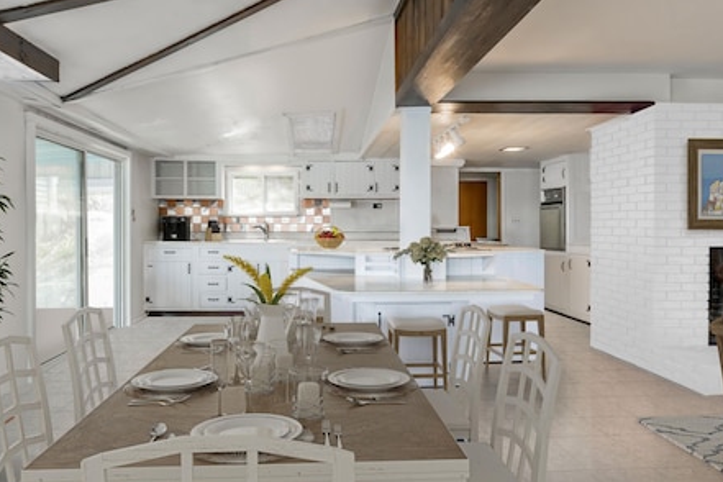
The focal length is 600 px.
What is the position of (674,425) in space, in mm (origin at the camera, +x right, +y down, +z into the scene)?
(1895, 1116, 3697)

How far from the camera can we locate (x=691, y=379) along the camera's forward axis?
14.6 ft

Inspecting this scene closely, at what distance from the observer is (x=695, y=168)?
4810 mm

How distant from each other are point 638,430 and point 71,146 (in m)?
5.17

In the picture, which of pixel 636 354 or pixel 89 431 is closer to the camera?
pixel 89 431

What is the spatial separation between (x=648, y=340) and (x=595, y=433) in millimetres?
1680

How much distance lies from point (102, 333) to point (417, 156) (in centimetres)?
288

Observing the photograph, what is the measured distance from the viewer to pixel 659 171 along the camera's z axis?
4828 mm

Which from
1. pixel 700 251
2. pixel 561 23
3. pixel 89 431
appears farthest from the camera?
pixel 700 251

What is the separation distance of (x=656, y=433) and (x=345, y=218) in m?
5.64

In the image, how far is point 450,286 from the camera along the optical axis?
4.76 meters

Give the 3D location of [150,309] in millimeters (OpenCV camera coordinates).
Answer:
(-2824, 905, 7965)

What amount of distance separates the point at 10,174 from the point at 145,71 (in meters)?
1.22

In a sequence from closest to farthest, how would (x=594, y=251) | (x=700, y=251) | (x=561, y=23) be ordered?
(x=561, y=23) → (x=700, y=251) → (x=594, y=251)

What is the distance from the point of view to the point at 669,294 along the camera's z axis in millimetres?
4837

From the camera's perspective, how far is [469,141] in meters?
6.85

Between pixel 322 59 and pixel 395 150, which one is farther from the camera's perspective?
pixel 395 150

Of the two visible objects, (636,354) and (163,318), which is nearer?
(636,354)

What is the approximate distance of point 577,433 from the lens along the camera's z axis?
3570 mm

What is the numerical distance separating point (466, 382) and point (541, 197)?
260 inches

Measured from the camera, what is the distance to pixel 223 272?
26.2 ft

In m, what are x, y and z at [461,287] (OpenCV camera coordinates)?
(0.77, 0.36, 4.66)

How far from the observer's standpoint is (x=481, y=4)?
7.64 ft
